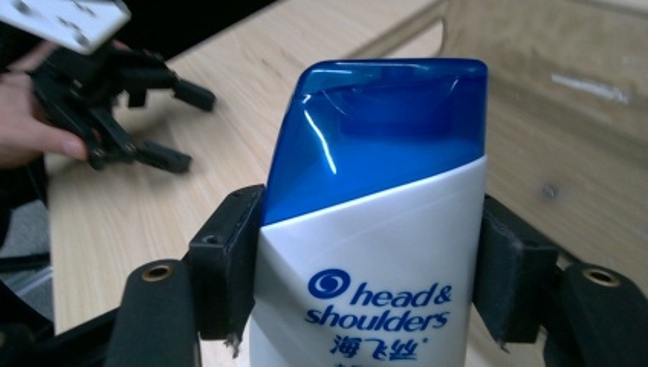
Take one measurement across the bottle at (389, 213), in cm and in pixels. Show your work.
Physical size ~ 5.1 cm
Edges: (264, 207), (480, 219)
Size in the image = sqrt((480 - 264)**2 + (219 - 207)**2) = 216 px
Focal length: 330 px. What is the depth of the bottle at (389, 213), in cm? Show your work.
Depth = focal length * physical size / size in the image = 330 * 5.1 / 216 = 7.8 cm
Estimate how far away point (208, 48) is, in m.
0.430
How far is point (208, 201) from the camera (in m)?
0.276
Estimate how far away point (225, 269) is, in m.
0.068
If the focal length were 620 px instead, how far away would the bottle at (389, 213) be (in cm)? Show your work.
Depth = focal length * physical size / size in the image = 620 * 5.1 / 216 = 14.6 cm
